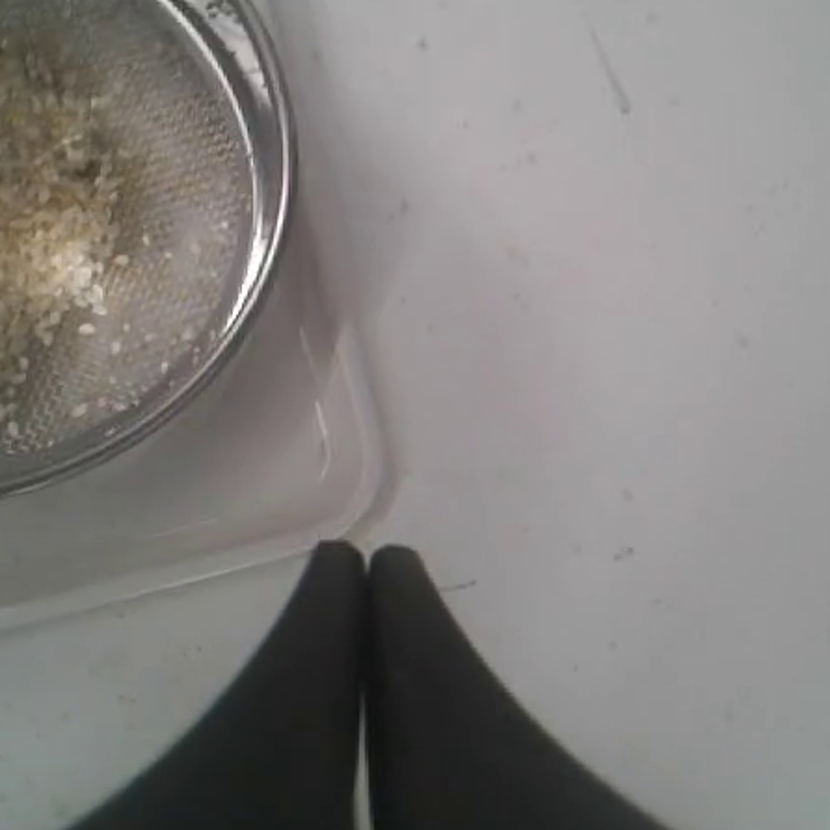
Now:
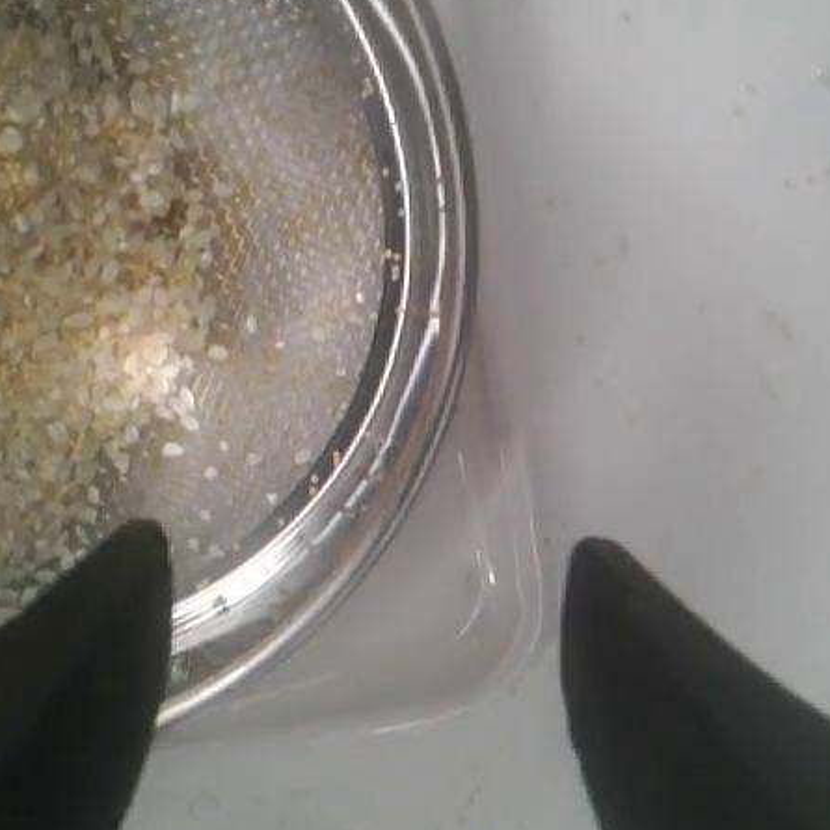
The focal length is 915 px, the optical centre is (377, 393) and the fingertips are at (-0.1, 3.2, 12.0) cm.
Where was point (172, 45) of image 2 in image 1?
[92, 71]
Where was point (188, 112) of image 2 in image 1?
[102, 108]
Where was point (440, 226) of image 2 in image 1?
[277, 181]
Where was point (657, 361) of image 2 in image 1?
[438, 283]
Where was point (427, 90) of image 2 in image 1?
[267, 96]
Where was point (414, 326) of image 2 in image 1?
[263, 245]
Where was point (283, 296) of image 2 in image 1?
[169, 225]
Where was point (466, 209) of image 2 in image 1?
[289, 157]
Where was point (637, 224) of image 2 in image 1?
[413, 191]
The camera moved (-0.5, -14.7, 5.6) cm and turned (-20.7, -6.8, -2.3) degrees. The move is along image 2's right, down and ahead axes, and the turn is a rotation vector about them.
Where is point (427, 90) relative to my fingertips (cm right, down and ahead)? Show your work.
In image 1: (267, 96)
Lens distortion: small
With the camera's turn undone = (267, 96) rotated by (20.7, 6.8, 2.3) degrees = (388, -339)
Parallax in y = -339 - 90 = -429 px
Pixels from centre = -339 - 393 = -732 px
Depth = (focal length × move down - pixels from centre × move ahead) / parallax = (915 × (-14.7) - (-732) × 5.6) / (-429) = (-13450.5 - (-4099.2)) / (-429) = -9351.3 / (-429) = 21.8 cm
Right of the camera = (x - centre x) × depth / focal length = (427 - 377) × 21.8 / 915 = 1.2 cm
Down from the camera = (y - centre y) × depth / focal length = (90 - 393) × 21.8 / 915 = -7.2 cm
From the fingertips = (right, down, depth) - fingertips = (1.2, -7.2, 21.8) - (-0.1, 3.2, 12.0) = (1.3, -10.4, 9.8) cm
Between the fingers? no
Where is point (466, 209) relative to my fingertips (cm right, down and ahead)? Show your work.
In image 1: (289, 157)
Lens distortion: small
With the camera's turn undone = (289, 157) rotated by (20.7, 6.8, 2.3) degrees = (412, -252)
Parallax in y = -252 - 209 = -461 px
Pixels from centre = -252 - 393 = -645 px
Depth = (focal length × move down - pixels from centre × move ahead) / parallax = (915 × (-14.7) - (-645) × 5.6) / (-461) = (-13450.5 - (-3612)) / (-461) = -9838.5 / (-461) = 21.3 cm
Right of the camera = (x - centre x) × depth / focal length = (466 - 377) × 21.3 / 915 = 2.1 cm
Down from the camera = (y - centre y) × depth / focal length = (209 - 393) × 21.3 / 915 = -4.3 cm
From the fingertips = (right, down, depth) - fingertips = (2.1, -4.3, 21.3) - (-0.1, 3.2, 12.0) = (2.2, -7.5, 9.3) cm
Between the fingers? no
